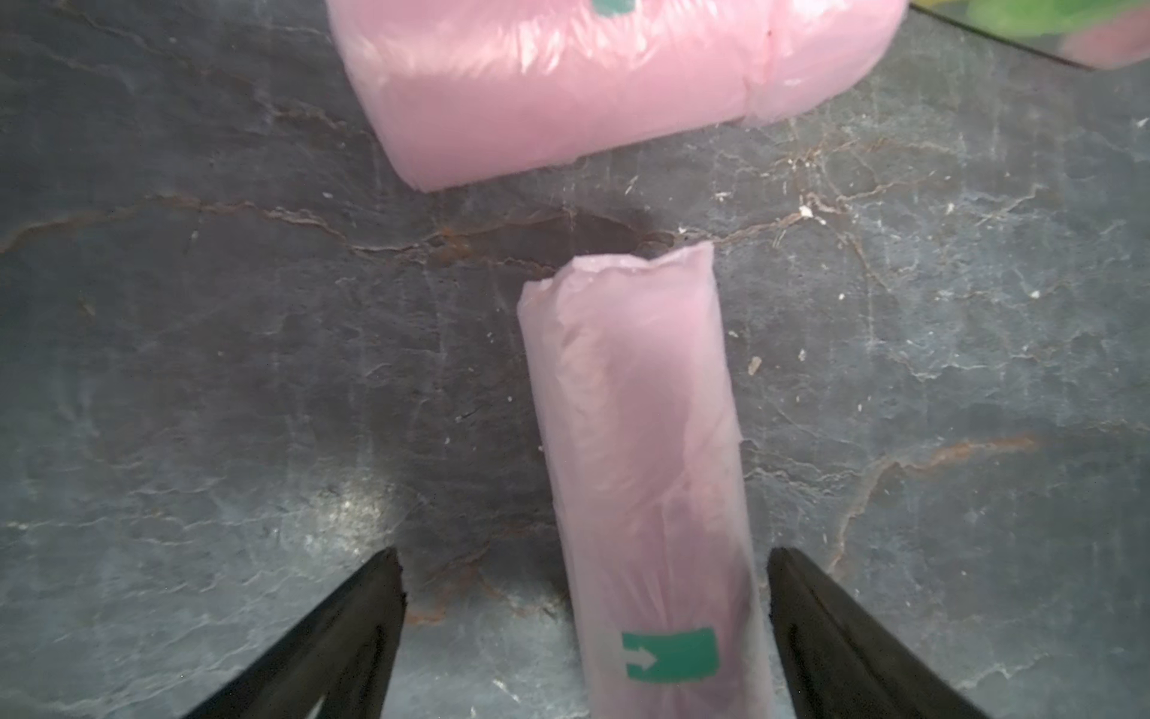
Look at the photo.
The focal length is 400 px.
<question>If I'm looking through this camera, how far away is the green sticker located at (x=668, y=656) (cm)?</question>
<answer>8.5 centimeters</answer>
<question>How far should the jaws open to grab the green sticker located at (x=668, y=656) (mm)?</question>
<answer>10 millimeters</answer>
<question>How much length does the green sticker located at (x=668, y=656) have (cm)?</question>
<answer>2.0 centimeters</answer>
